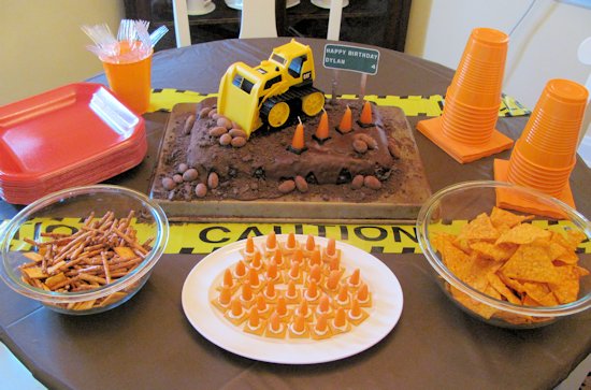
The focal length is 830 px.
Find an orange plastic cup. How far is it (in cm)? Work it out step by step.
Location: (481, 69)
Edges: (471, 104), (492, 29)
Apparent size = √((492 − 471)² + (104 − 29)²) = 78 px
Physical size ≈ 13.2 cm
Distance = focal length × physical size ÷ apparent size = 830 × 13.2 ÷ 78 = 140.5 cm
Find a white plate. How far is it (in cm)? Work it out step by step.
Location: (293, 347)
Edges: (184, 308), (401, 311)
Apparent size = √((401 − 184)² + (311 − 308)²) = 217 px
Physical size ≈ 29.2 cm
Distance = focal length × physical size ÷ apparent size = 830 × 29.2 ÷ 217 = 111.7 cm
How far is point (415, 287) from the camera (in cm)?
118.9
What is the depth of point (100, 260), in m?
1.132
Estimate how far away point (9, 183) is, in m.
1.259
